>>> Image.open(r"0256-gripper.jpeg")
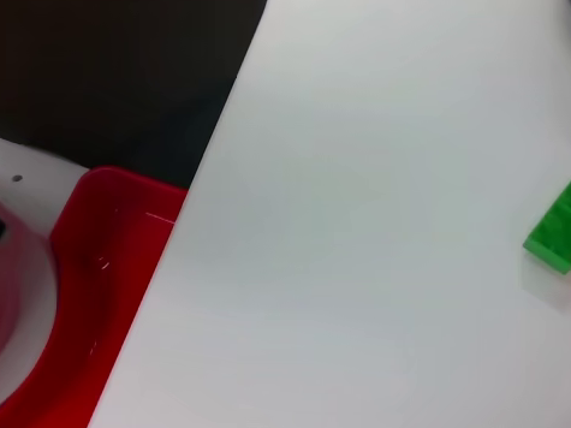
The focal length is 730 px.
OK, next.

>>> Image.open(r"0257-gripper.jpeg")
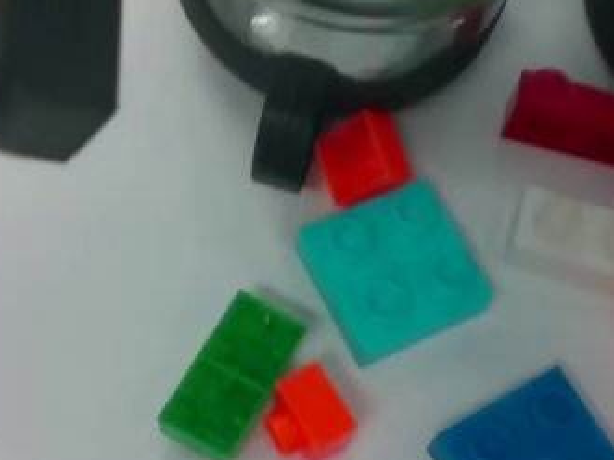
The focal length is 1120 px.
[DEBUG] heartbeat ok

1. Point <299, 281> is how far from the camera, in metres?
0.243 metres.
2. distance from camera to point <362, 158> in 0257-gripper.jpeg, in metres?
0.245 metres.
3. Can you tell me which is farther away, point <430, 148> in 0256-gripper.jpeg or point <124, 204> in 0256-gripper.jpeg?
Point <124, 204> in 0256-gripper.jpeg.
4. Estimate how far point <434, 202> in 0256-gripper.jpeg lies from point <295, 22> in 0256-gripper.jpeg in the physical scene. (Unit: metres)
0.084 metres.
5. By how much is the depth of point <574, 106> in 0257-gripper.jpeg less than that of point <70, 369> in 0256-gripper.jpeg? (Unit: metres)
0.464 metres.
